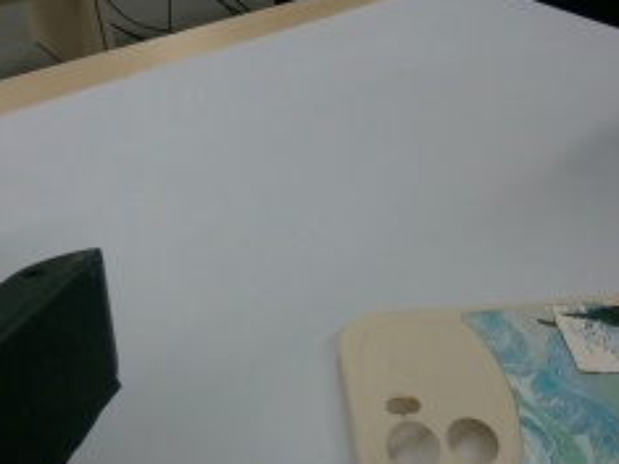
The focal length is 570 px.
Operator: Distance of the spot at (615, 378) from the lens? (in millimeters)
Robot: ~211 mm.
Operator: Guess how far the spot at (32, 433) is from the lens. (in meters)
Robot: ~0.070 m.
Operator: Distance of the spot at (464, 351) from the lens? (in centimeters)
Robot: ~22.3 cm.
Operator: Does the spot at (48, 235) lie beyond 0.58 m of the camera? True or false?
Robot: False.
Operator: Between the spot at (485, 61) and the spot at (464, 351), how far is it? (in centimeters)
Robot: ~32.0 cm.
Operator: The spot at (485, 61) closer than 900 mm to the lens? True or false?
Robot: True.
